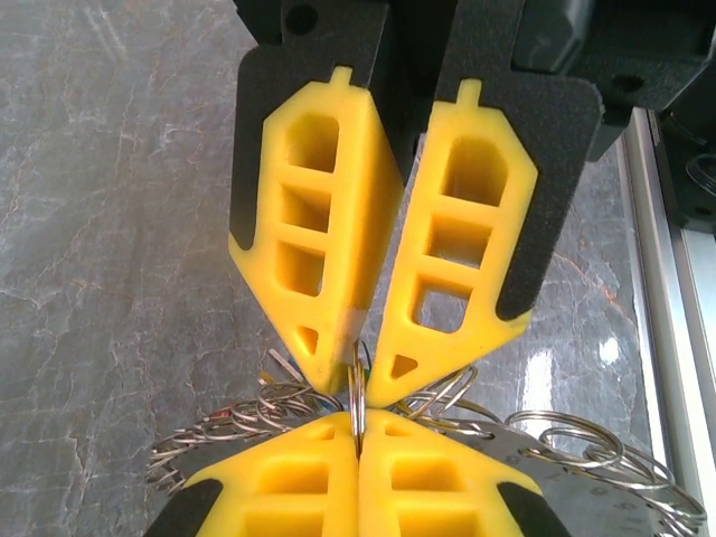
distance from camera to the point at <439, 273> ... 78 mm
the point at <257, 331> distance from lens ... 246 mm
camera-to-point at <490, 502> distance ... 59 mm
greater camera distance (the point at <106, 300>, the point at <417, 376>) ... The point at <106, 300>
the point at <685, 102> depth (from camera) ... 320 mm
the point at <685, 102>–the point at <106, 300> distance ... 416 mm
